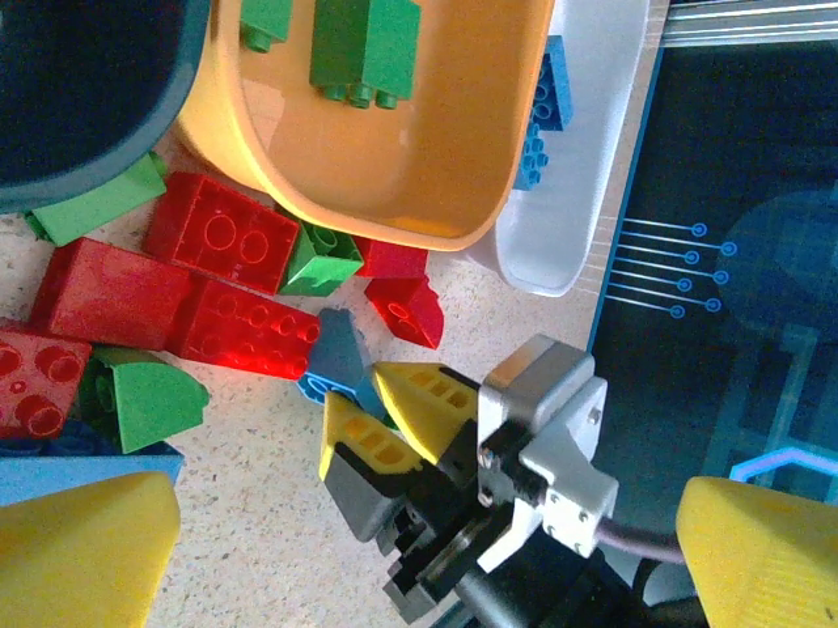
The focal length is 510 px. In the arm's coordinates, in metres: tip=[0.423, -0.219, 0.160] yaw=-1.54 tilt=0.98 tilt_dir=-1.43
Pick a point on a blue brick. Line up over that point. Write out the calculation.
Blue brick: pixel (36, 467)
Spot straight below the gripper: (93, 335)
Gap right in the image ≈ -0.028 m
Gap up in the image ≈ -0.026 m
Image right, in the arm's axes = (cos(yaw), sin(yaw)) = (cos(-1.54), sin(-1.54)) = (0.031, -1.000)
Image up, in the arm's axes = (-sin(yaw), cos(yaw)) = (1.000, 0.031)
Move = gap right × image right + gap up × image up = -0.028 × (0.031, -1.000) + (-0.026) × (1.000, 0.031) = (-0.027, 0.027) m
New position = tip + move = (0.423, -0.219) + (-0.027, 0.027) = (0.396, -0.192) m
Length of the move = √((-0.027)² + 0.027²) = 0.038 m
Lined up before the move (within 0.02 m)? 0.038 ≥ 0.02, so no
